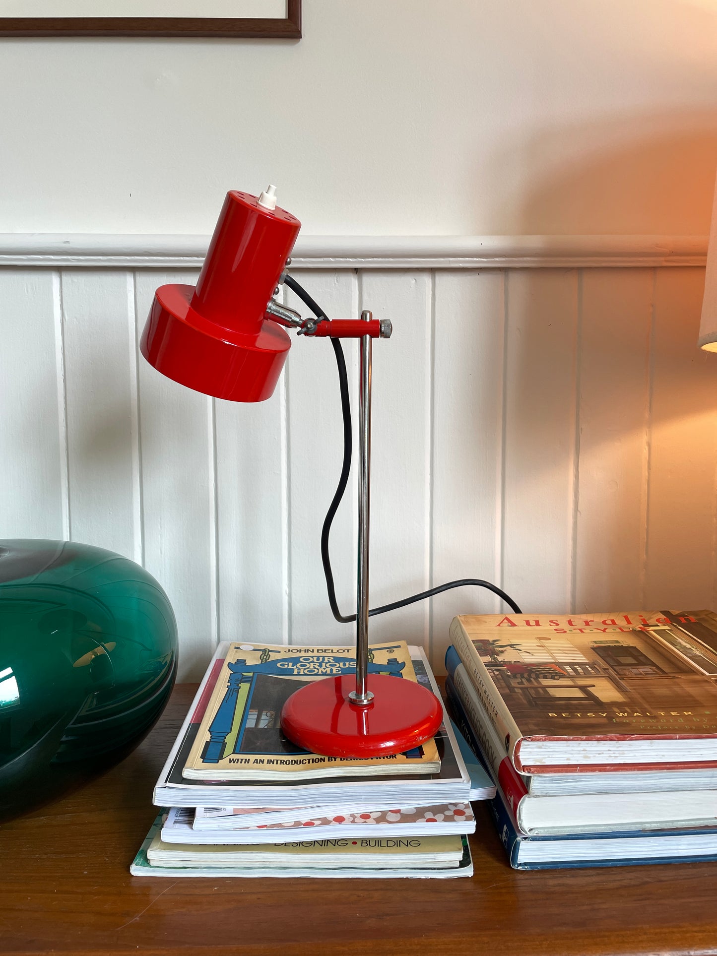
Is it the case that the red desk lamp at x=250, y=369 lies farther from the camera than pixel x=596, y=342?
(A) No (B) Yes
(A) No
farther from camera: the stack of book at x=306, y=791 or pixel x=212, y=72?
(A) the stack of book at x=306, y=791 (B) pixel x=212, y=72
(B) pixel x=212, y=72
between the magazine at x=305, y=863 and pixel x=642, y=8 which is further from camera
(A) the magazine at x=305, y=863 (B) pixel x=642, y=8
(B) pixel x=642, y=8
What's the distance to pixel x=150, y=70 from the camera position?
(A) 20.0 in (B) 38.1 in (C) 72.4 in
(B) 38.1 in
